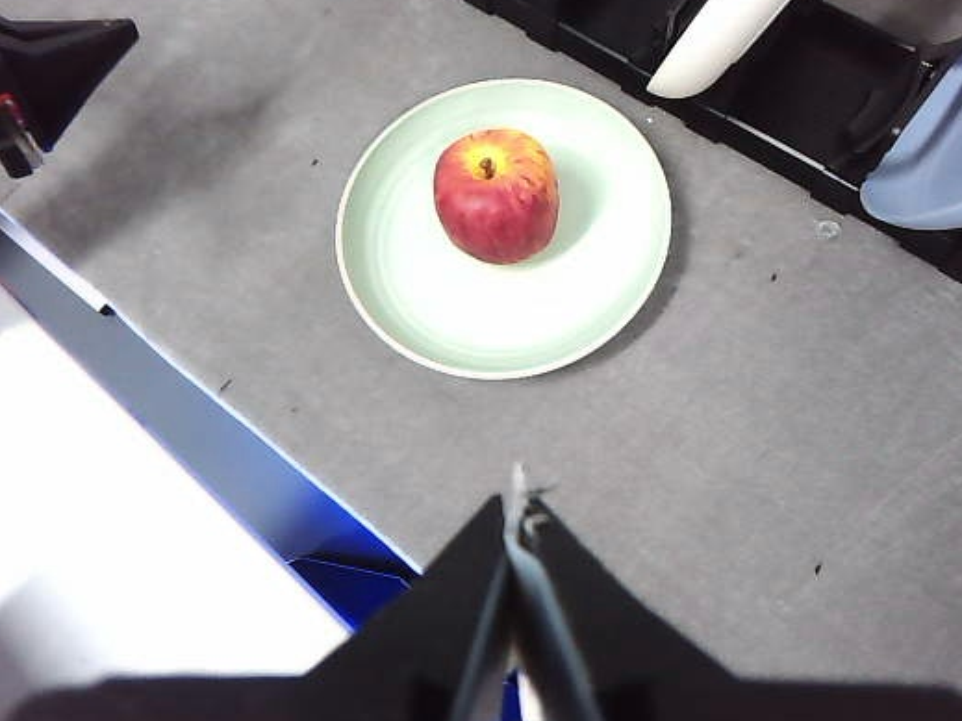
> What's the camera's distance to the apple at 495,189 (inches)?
17.6
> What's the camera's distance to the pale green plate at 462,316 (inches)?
19.5
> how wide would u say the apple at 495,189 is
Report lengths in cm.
6.7
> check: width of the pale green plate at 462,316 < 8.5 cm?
No.
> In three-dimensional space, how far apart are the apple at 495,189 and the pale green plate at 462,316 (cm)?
8.4
